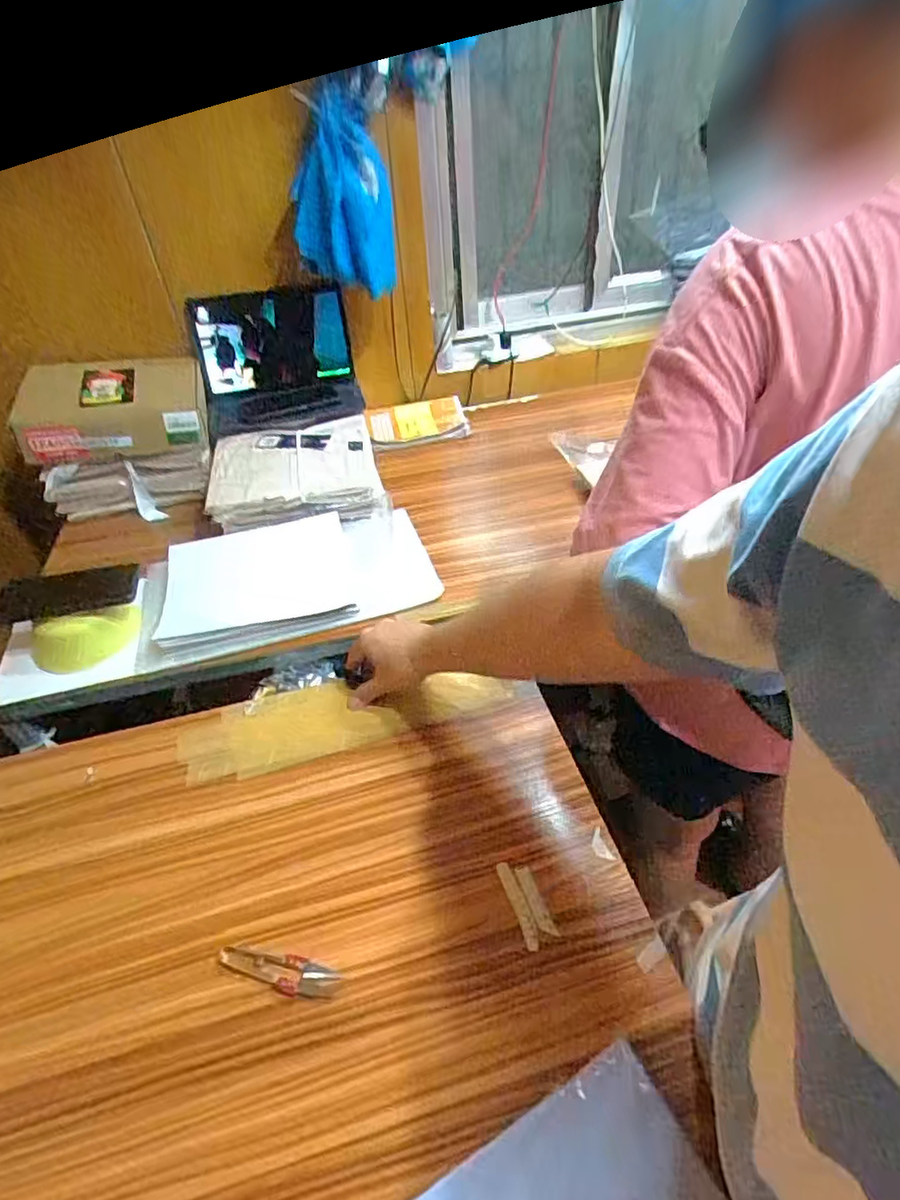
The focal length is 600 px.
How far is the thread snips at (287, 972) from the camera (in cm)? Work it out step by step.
Opposite edges: (218, 954), (336, 988)
Physical span ≈ 10.2 cm
Apparent span = √((336 - 218)² + (988 - 954)²) = 123 px
Distance from the camera = focal length · physical span / apparent span = 600 · 10.2 / 123 = 49.8 cm
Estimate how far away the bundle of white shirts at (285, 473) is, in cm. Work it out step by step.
Opposite edges: (204, 501), (379, 471)
Physical span ≈ 29.0 cm
Apparent span = √((379 - 204)² + (501 - 471)²) = 178 px
Distance from the camera = focal length · physical span / apparent span = 600 · 29.0 / 178 = 97.8 cm
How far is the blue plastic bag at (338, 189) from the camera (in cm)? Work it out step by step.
Opposite edges: (334, 81), (345, 286)
Physical span ≈ 30.9 cm
Apparent span = √((345 - 334)² + (286 - 81)²) = 205 px
Distance from the camera = focal length · physical span / apparent span = 600 · 30.9 / 205 = 90.4 cm
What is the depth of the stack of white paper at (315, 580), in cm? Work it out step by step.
Opposite edges: (151, 636), (438, 575)
Physical span ≈ 42.1 cm
Apparent span = √((438 - 151)² + (636 - 575)²) = 293 px
Distance from the camera = focal length · physical span / apparent span = 600 · 42.1 / 293 = 86.2 cm
